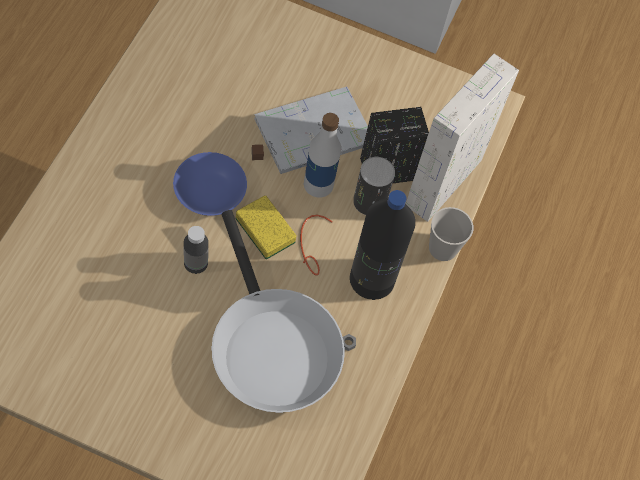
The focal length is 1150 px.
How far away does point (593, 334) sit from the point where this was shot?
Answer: 10.5 feet.
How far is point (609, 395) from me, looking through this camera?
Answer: 10.2 feet.
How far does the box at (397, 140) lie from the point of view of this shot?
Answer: 7.1 feet.
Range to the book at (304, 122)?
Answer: 7.7 feet.
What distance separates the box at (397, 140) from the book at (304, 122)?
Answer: 0.8 feet.
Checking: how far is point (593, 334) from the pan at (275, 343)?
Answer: 4.4 feet.
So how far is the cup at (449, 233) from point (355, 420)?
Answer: 1.4 feet.
